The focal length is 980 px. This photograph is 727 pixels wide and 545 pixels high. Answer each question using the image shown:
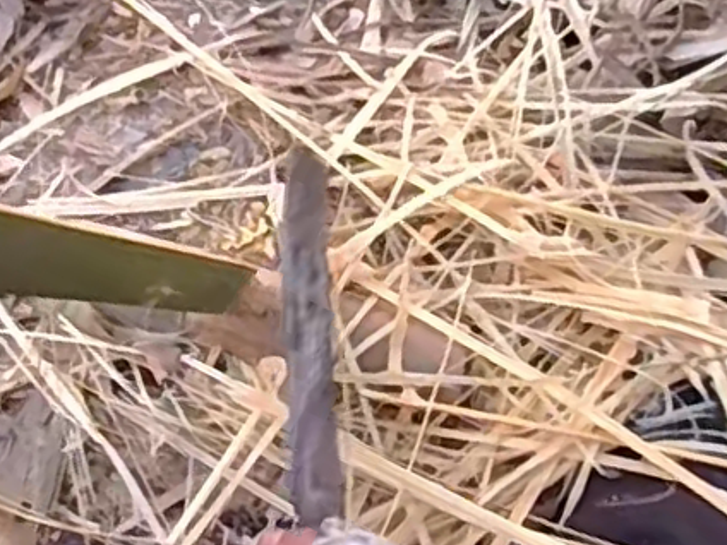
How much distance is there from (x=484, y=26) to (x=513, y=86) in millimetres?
133

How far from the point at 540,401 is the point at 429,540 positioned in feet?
0.44

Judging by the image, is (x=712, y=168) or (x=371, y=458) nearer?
(x=371, y=458)

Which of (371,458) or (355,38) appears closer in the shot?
(371,458)

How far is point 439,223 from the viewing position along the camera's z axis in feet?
2.57

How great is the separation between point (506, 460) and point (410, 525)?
0.278 ft

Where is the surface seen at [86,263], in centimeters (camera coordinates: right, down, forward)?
(-14.9, -0.5, 51.3)

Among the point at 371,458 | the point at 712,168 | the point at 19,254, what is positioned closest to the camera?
the point at 19,254

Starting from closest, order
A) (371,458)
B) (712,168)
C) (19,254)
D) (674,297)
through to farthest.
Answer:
(19,254) → (371,458) → (674,297) → (712,168)

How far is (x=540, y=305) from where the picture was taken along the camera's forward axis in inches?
30.63

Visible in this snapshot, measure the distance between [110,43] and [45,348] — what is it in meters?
0.34

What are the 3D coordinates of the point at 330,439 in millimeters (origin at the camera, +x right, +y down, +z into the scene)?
(-20, 97, 562)

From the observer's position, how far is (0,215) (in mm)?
412

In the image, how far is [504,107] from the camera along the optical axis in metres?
0.84

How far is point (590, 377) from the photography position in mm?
738

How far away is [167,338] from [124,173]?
158mm

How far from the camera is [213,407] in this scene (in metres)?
0.70

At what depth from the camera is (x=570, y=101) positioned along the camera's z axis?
0.84m

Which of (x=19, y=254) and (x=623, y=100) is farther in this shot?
(x=623, y=100)

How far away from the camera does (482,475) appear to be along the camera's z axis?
27.48 inches

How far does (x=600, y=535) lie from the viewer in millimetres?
675

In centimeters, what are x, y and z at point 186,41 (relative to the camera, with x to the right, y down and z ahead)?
(-15.8, -20.4, 86.4)
